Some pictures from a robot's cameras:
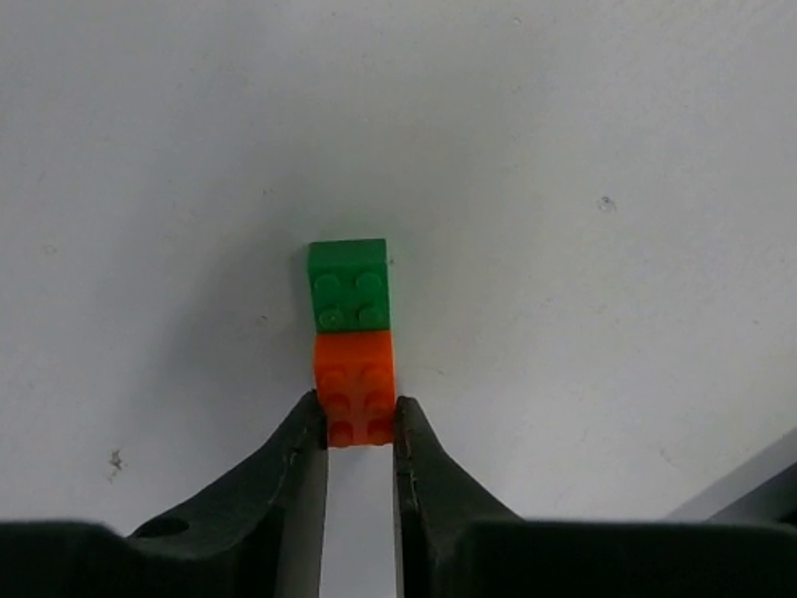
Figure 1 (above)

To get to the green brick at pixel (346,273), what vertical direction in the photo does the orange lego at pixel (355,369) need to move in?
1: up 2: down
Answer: 1
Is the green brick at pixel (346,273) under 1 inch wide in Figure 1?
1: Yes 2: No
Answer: 1
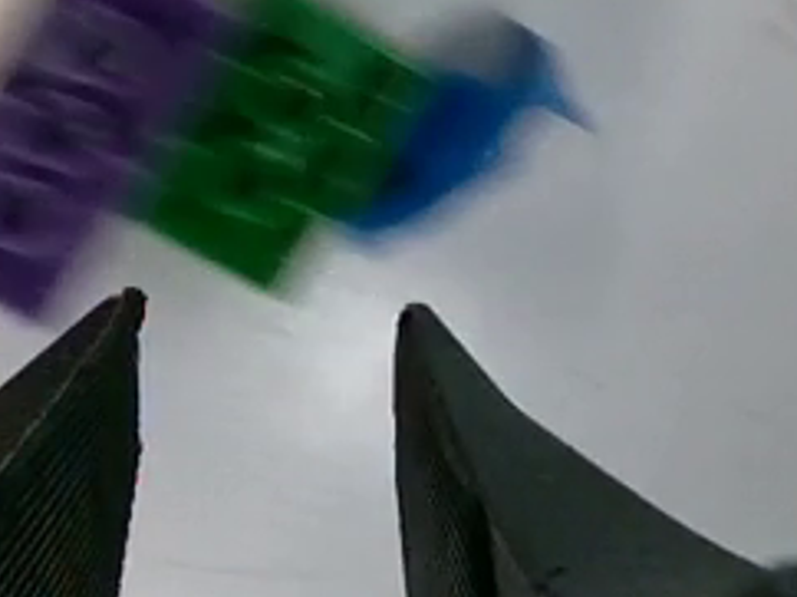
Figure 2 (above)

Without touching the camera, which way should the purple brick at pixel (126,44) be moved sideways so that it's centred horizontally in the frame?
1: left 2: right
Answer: 2
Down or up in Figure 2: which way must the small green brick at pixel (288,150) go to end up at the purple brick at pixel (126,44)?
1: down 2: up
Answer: 2
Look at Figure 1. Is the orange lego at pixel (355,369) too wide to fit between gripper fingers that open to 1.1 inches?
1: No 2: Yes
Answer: 1
